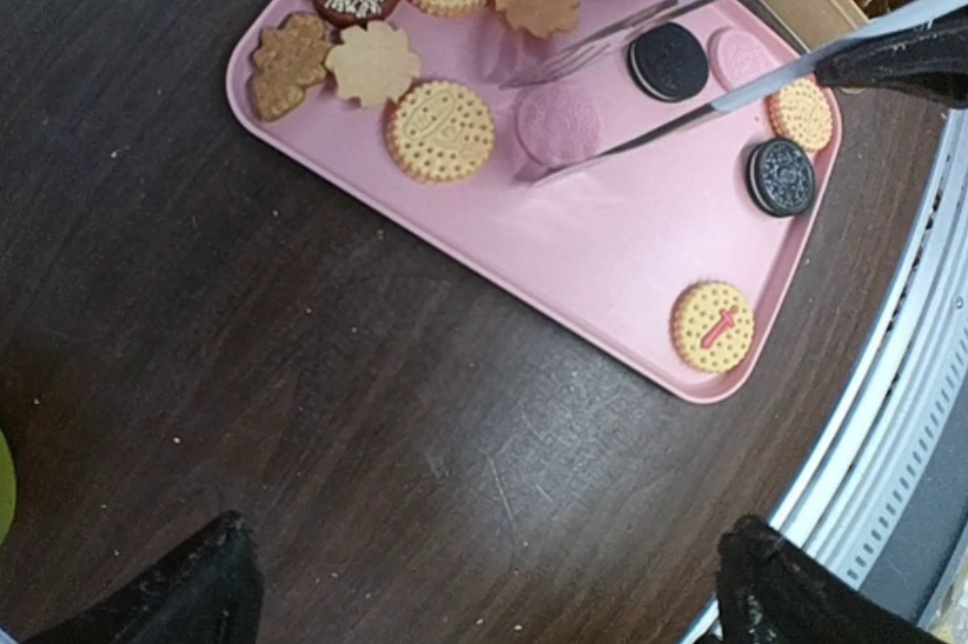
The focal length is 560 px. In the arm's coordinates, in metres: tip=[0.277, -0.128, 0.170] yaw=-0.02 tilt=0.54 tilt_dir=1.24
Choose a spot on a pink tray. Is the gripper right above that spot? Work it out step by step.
Pink tray: pixel (599, 247)
Where the gripper would land: (426, 407)
Error right in the image ~ 0.084 m
Error up in the image ~ 0.077 m
Image right, in the arm's axes = (cos(yaw), sin(yaw)) = (cos(-0.02), sin(-0.02)) = (1.000, -0.020)
Image up, in the arm's axes = (-sin(yaw), cos(yaw)) = (0.020, 1.000)
Move = error right * image right + error up * image up = 0.084 * (1.000, -0.020) + 0.077 * (0.020, 1.000) = (0.086, 0.075) m
Target = tip + move = (0.277, -0.128) + (0.086, 0.075) = (0.363, -0.053) m
Length of the move = sqrt(0.086**2 + 0.075**2) = 0.114 m
Lined up (within 0.02 m)? 0.114 >= 0.02, so no
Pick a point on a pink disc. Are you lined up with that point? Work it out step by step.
Pink disc: pixel (556, 114)
Where the gripper would land: (426, 407)
Error right in the image ~ 0.063 m
Error up in the image ~ 0.142 m
Image right, in the arm's axes = (cos(yaw), sin(yaw)) = (cos(-0.02), sin(-0.02)) = (1.000, -0.020)
Image up, in the arm's axes = (-sin(yaw), cos(yaw)) = (0.020, 1.000)
Move = error right * image right + error up * image up = 0.063 * (1.000, -0.020) + 0.142 * (0.020, 1.000) = (0.066, 0.141) m
Target = tip + move = (0.277, -0.128) + (0.066, 0.141) = (0.343, 0.013) m
Length of the move = sqrt(0.066**2 + 0.141**2) = 0.156 m
Lined up (within 0.02 m)? 0.156 >= 0.02, so no
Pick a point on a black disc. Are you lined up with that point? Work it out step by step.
Black disc: pixel (666, 55)
Where the gripper would land: (426, 407)
Error right in the image ~ 0.124 m
Error up in the image ~ 0.180 m
Image right, in the arm's axes = (cos(yaw), sin(yaw)) = (cos(-0.02), sin(-0.02)) = (1.000, -0.020)
Image up, in the arm's axes = (-sin(yaw), cos(yaw)) = (0.020, 1.000)
Move = error right * image right + error up * image up = 0.124 * (1.000, -0.020) + 0.180 * (0.020, 1.000) = (0.128, 0.178) m
Target = tip + move = (0.277, -0.128) + (0.128, 0.178) = (0.405, 0.050) m
Length of the move = sqrt(0.128**2 + 0.178**2) = 0.219 m
Lined up (within 0.02 m)? 0.219 >= 0.02, so no
